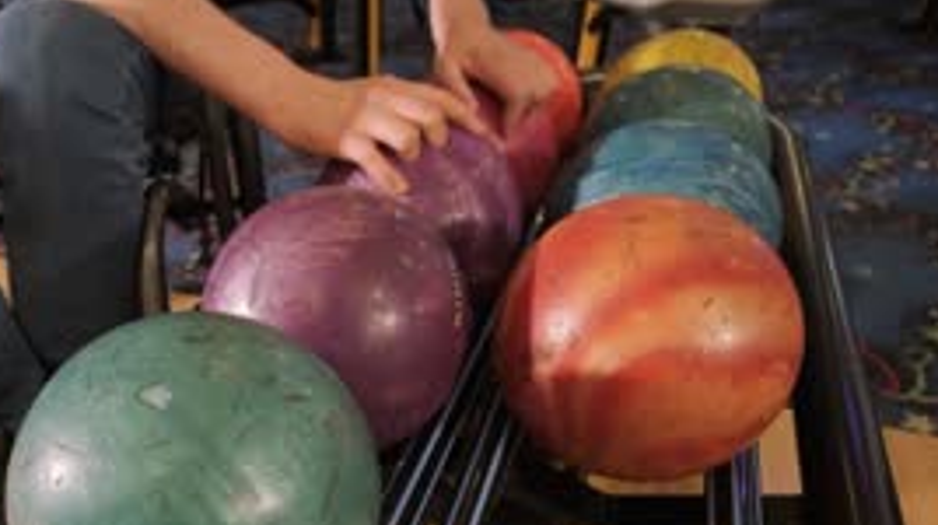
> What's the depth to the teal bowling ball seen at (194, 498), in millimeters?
615 millimeters
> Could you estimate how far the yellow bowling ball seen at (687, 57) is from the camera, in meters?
1.346 meters
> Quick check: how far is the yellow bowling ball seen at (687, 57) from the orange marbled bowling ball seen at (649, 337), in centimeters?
70.1 centimeters
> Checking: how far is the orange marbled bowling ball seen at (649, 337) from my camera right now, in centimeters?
80.1 centimeters
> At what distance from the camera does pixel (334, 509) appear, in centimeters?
65.4 centimeters
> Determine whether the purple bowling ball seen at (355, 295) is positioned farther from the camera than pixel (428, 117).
no
